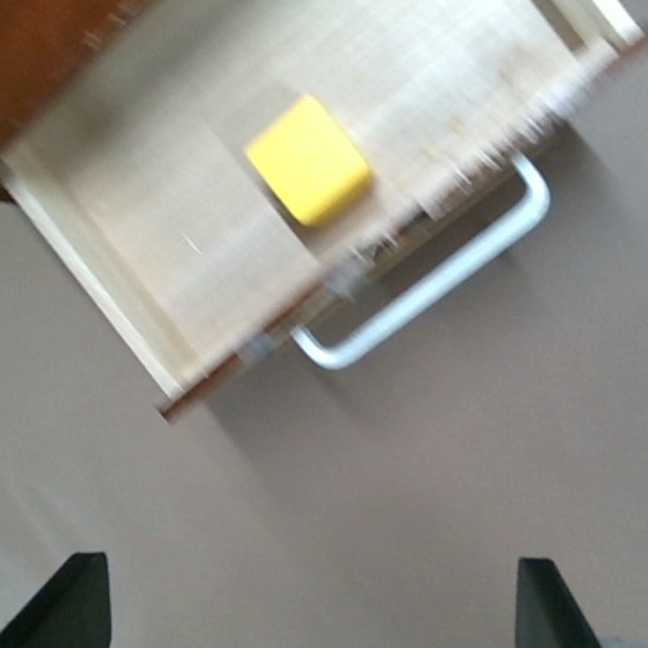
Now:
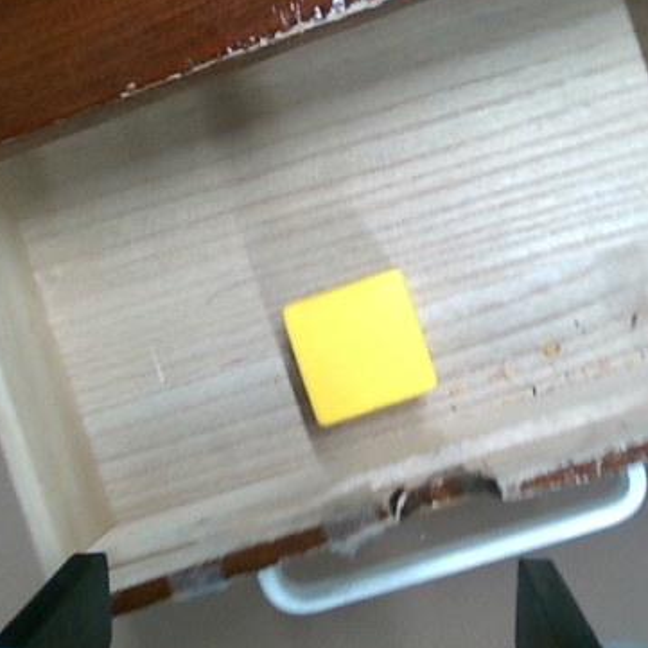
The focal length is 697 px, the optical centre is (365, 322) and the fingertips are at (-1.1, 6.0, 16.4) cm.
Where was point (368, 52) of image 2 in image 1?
out of view
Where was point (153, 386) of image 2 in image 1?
[194, 258]
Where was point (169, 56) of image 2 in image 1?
[107, 8]
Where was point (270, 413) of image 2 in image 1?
[275, 244]
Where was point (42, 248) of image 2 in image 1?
[87, 194]
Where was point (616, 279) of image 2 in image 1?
[483, 56]
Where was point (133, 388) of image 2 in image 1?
[181, 265]
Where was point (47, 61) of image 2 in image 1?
[36, 42]
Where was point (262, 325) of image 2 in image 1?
[251, 189]
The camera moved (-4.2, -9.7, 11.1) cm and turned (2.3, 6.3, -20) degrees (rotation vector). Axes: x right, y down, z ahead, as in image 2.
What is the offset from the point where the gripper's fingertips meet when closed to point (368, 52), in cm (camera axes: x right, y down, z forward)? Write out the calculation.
Match in image 1: out of view, so can't triangulate
Depth by eye ≈ 31.1 cm
Right of the camera = (x − centre x) × depth / focal length = (368 − 365) × 31.1 / 697 = 0.1 cm
Down from the camera = (y − centre y) × depth / focal length = (52 − 322) × 31.1 / 697 = -12.0 cm
Offset = (right, down, depth) − fingertips = (0.1, -12.0, 31.1) − (-1.1, 6.0, 16.4) = (1.2, -18.0, 14.7) cm
Between the fingers? no
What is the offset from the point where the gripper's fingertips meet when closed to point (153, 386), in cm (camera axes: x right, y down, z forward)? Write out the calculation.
Match in image 1: (194, 258)
Lens distortion: small
Corrected for the turn = (194, 258) rotated by (-2.3, -6.3, 20) degrees = (141, 215)
Disparity in y = 215 − 386 = -171 px
Pixels from centre = 215 − 322 = -107 px
Depth = (focal length × move down − pixels from centre × move ahead) / disparity = (697 × (-9.7) − (-107) × 11.1) / (-171) = (-6760.9 − (-1187.7)) / (-171) = -5573.2 / (-171) = 32.6 cm
Right of the camera = (x − centre x) × depth / focal length = (153 − 365) × 32.6 / 697 = -9.9 cm
Down from the camera = (y − centre y) × depth / focal length = (386 − 322) × 32.6 / 697 = 3.0 cm
Offset = (right, down, depth) − fingertips = (-9.9, 3.0, 32.6) − (-1.1, 6.0, 16.4) = (-8.8, -3.0, 16.2) cm
Between the fingers? no
